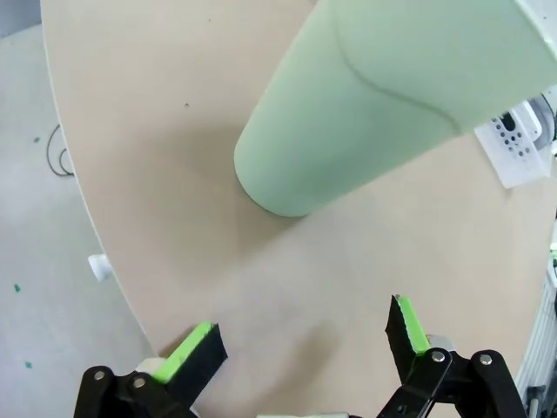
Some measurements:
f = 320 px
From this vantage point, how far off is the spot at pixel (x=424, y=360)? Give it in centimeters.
8.9 centimeters
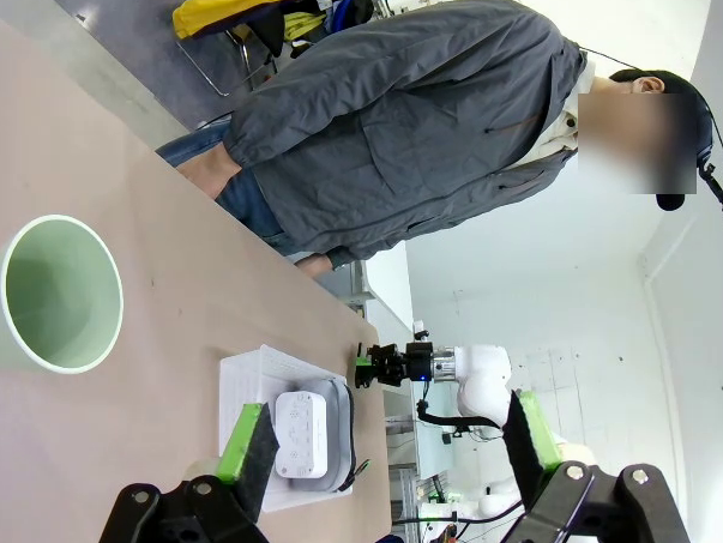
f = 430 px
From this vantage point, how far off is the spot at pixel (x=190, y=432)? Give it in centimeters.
47.4 centimeters
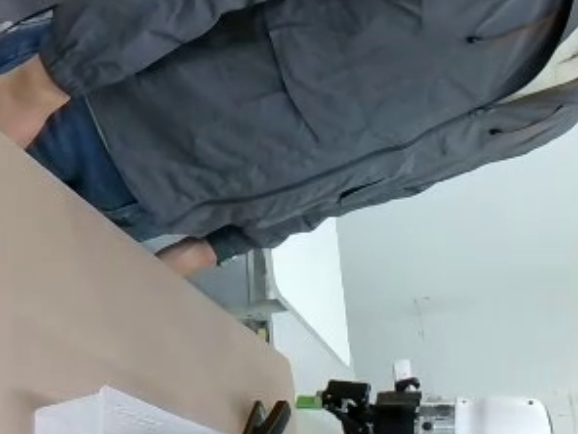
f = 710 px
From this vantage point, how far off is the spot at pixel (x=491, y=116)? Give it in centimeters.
77.5 centimeters
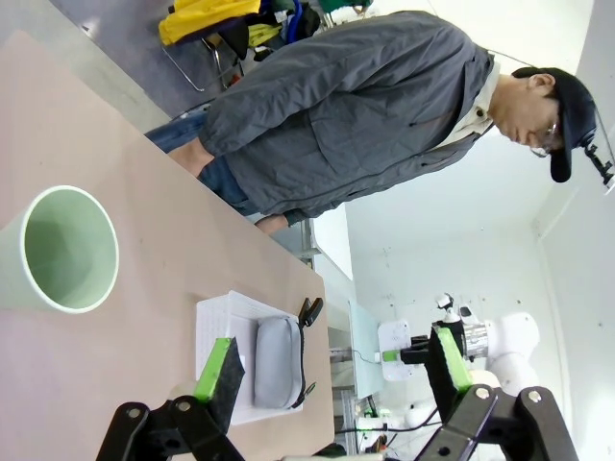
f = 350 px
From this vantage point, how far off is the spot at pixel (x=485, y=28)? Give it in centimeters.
198.7 centimeters
